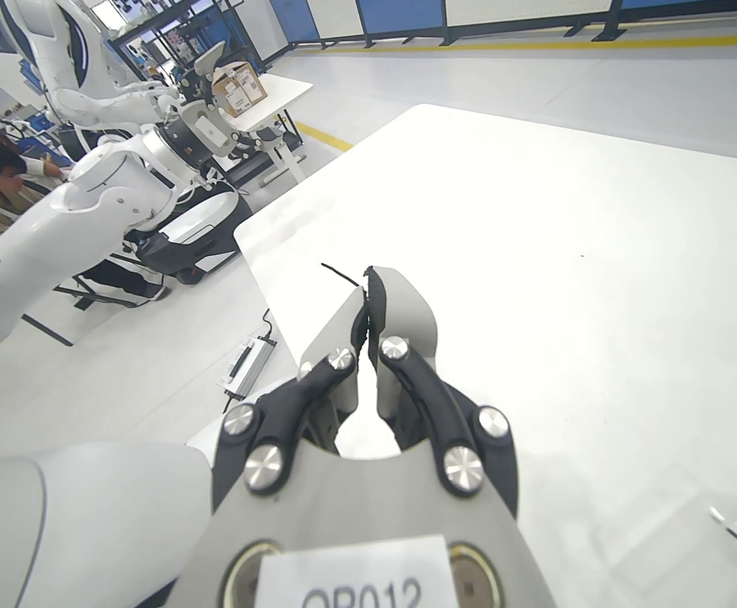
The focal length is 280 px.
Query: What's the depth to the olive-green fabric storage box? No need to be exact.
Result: can't see any olive-green fabric storage box
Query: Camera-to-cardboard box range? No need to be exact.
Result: approximately 4 feet
